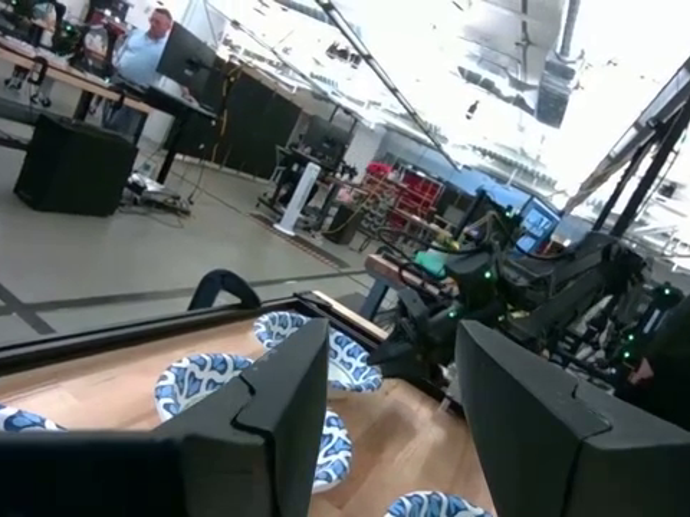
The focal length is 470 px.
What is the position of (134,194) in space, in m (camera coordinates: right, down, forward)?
(-1.765, -0.536, 3.942)

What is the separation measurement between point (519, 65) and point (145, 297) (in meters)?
4.172

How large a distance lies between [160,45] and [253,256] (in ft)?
6.022

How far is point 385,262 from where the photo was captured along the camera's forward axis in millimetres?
1885

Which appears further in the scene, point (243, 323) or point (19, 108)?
point (19, 108)

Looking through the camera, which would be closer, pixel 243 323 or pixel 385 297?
pixel 243 323

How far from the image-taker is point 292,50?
5.226 metres

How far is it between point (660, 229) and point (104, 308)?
176.54 inches

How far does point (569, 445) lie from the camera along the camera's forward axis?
60mm

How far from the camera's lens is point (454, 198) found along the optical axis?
197.71 inches

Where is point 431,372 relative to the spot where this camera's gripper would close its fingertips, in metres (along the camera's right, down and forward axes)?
(0.113, 0.146, 0.564)

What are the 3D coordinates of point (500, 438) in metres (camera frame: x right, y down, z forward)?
(0.028, 0.032, 0.081)

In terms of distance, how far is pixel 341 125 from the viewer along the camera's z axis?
5285 mm

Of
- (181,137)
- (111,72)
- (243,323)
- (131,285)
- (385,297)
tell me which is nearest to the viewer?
(243,323)

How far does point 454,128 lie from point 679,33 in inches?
88.25

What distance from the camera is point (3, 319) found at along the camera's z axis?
6.004 ft

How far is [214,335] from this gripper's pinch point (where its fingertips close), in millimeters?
539

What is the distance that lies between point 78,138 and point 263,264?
1690 millimetres

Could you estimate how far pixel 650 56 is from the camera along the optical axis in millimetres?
3327

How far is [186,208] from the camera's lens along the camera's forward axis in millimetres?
4475

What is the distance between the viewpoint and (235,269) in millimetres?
3651

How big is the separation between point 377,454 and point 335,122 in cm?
509.3

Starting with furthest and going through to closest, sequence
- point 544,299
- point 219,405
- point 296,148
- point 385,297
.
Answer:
point 296,148
point 385,297
point 544,299
point 219,405

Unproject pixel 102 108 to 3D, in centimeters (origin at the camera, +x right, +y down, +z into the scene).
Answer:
(-182.3, -113.1, 354.0)

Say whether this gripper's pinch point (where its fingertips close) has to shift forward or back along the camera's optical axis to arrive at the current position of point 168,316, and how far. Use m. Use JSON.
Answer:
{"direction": "forward", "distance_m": 0.455}

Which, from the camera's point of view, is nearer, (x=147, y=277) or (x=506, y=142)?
(x=147, y=277)

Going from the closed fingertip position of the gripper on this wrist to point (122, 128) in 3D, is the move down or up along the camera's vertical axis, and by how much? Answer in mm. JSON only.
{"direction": "up", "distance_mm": 1039}
